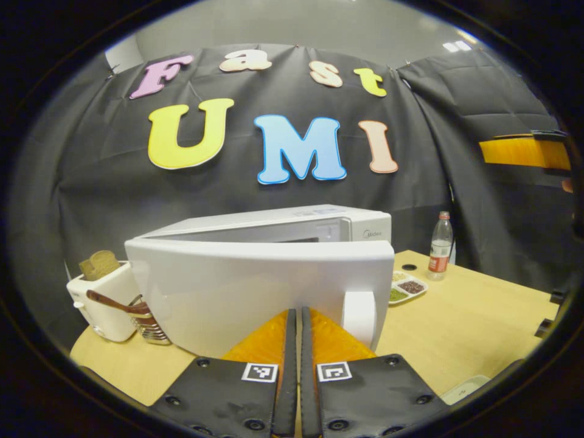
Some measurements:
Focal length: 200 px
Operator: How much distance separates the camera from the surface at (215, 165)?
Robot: Roughly 637mm.
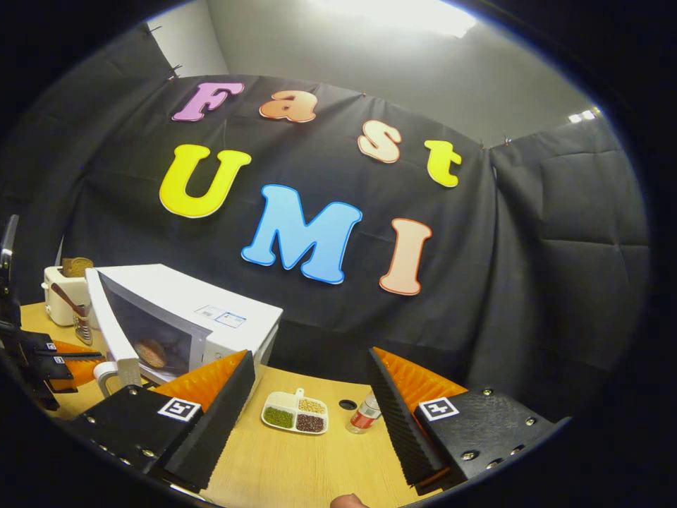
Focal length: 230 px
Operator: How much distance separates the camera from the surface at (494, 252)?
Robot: Roughly 746mm.
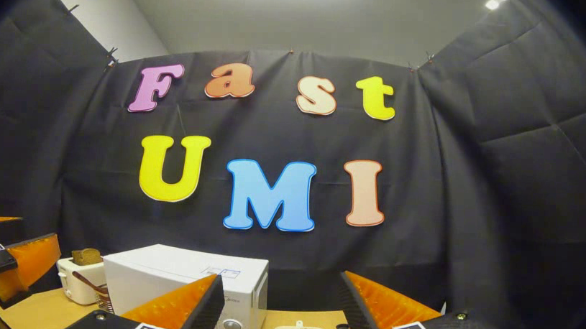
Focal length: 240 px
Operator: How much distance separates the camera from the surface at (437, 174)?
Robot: Roughly 857mm.
